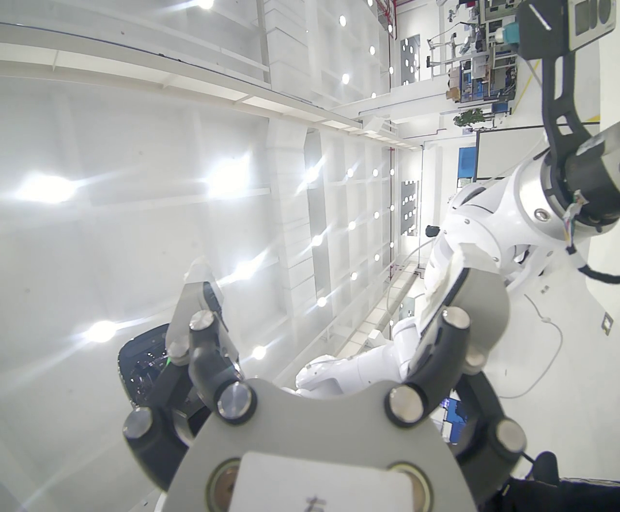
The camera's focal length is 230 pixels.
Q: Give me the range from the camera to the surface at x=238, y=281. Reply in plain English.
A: About 3.84m.
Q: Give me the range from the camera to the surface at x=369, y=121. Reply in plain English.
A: About 4.78m.
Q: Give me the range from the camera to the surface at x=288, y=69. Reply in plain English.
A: About 3.65m.
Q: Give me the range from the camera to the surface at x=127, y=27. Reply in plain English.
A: About 2.27m.
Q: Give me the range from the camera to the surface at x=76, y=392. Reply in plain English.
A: About 2.36m.
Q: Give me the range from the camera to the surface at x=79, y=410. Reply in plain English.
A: About 2.37m.
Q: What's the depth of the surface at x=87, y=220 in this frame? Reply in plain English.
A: That's 2.36m.
